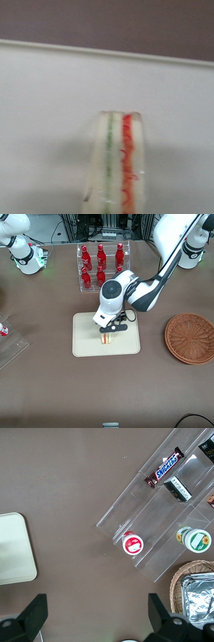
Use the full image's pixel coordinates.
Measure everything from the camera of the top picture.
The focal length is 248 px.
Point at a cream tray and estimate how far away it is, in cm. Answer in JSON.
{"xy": [21, 112], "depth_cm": 29.7}
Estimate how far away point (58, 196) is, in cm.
31.7
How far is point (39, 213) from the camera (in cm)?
32.2
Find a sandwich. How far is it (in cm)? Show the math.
Location: (116, 177)
Edge pixels: (87, 174), (144, 179)
Apparent span = √((144 − 87)² + (179 − 174)²) = 57 px
Physical span ≈ 5.8 cm
Distance = focal length × physical span / apparent span = 248 × 5.8 / 57 = 25.2 cm
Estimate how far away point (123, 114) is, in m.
0.294
